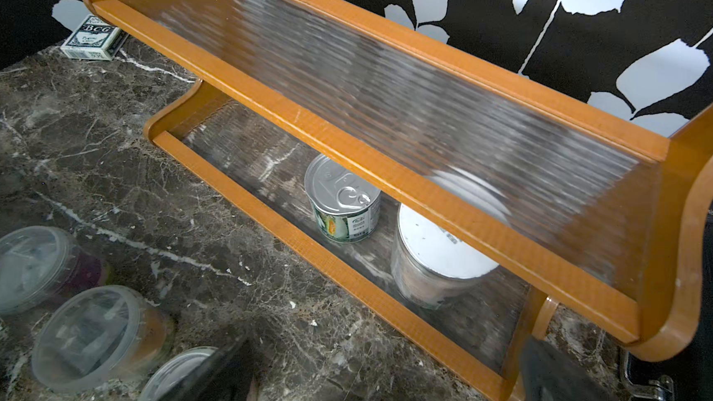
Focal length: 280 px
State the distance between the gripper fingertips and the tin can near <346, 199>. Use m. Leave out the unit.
0.172
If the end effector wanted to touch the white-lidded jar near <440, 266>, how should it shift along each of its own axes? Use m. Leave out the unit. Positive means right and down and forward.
0.038, 0.039, 0.086
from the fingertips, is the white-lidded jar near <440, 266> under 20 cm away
yes
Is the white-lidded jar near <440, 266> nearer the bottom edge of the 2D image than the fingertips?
no
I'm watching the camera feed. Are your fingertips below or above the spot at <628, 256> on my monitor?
below
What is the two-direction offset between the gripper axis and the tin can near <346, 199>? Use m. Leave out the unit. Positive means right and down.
-0.036, 0.034
